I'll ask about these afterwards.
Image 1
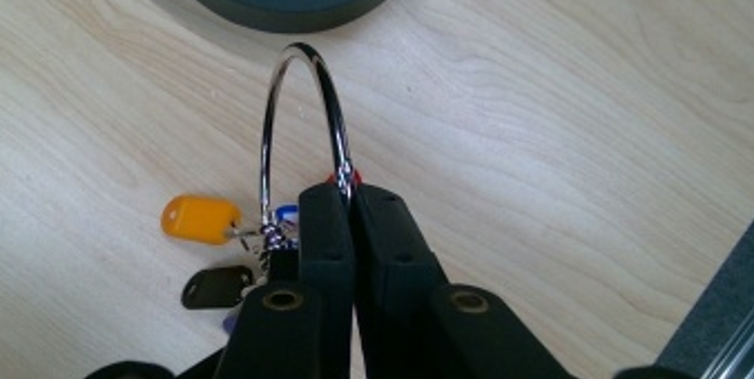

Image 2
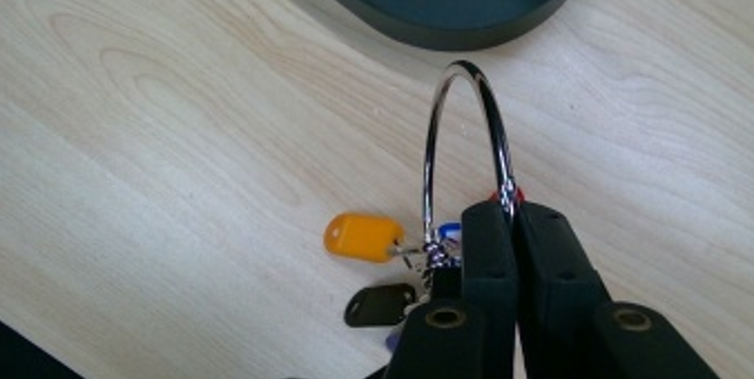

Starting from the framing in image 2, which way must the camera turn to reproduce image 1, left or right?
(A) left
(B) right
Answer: B
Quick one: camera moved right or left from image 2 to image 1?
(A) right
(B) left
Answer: A
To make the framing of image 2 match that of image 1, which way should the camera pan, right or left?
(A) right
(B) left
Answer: A
